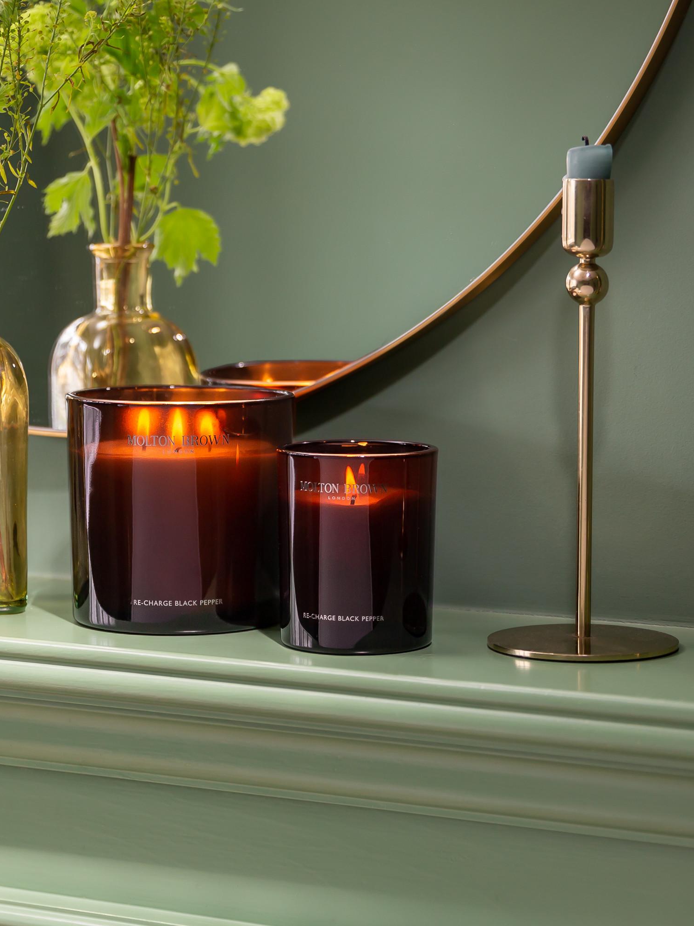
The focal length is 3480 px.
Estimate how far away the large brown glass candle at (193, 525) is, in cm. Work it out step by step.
Endpoints: (182, 385), (182, 634)
Actual size ~ 12.9 cm
Size in the image = 634 - 385 = 249 px
Distance = focal length * actual size / size in the image = 3480 * 12.9 / 249 = 180.3 cm
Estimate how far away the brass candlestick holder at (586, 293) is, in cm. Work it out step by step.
Endpoints: (583, 179), (583, 661)
Actual size ~ 24.4 cm
Size in the image = 661 - 179 = 482 px
Distance = focal length * actual size / size in the image = 3480 * 24.4 / 482 = 176.2 cm
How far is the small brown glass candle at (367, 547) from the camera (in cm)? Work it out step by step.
Endpoints: (358, 440), (358, 654)
Actual size ~ 10.8 cm
Size in the image = 654 - 440 = 214 px
Distance = focal length * actual size / size in the image = 3480 * 10.8 / 214 = 175.6 cm
